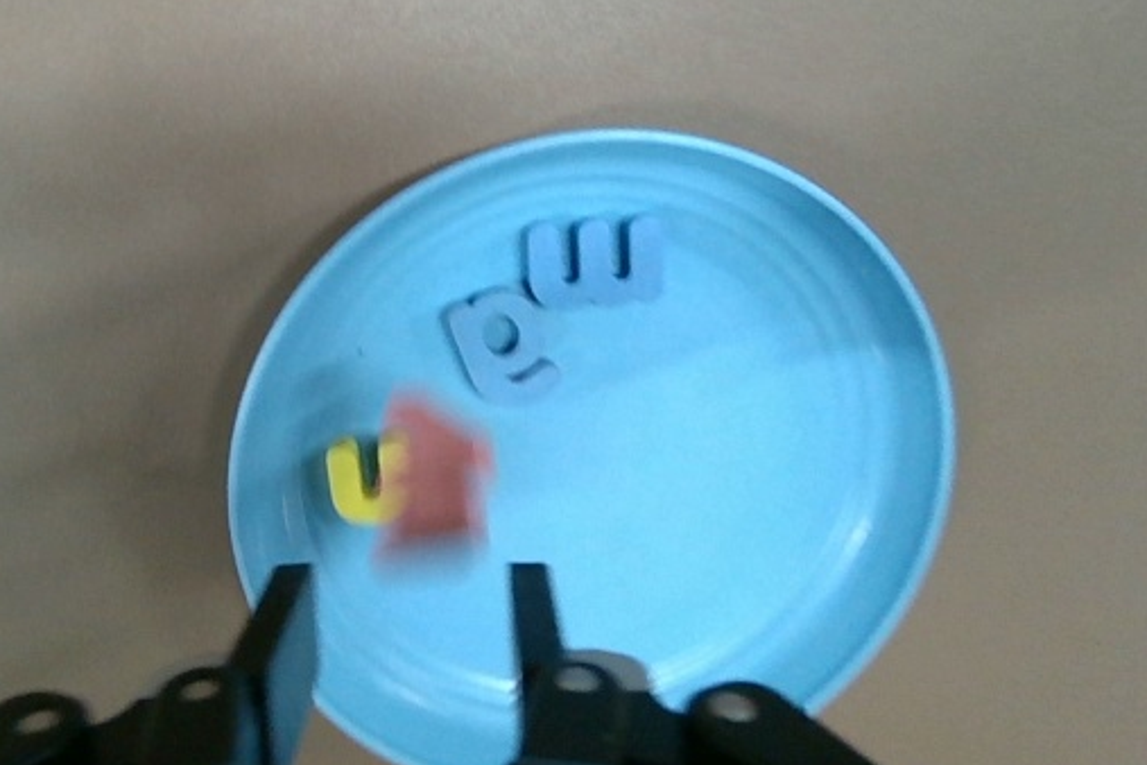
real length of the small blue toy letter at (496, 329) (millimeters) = 32
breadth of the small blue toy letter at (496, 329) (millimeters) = 23
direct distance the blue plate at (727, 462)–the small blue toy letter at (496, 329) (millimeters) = 81
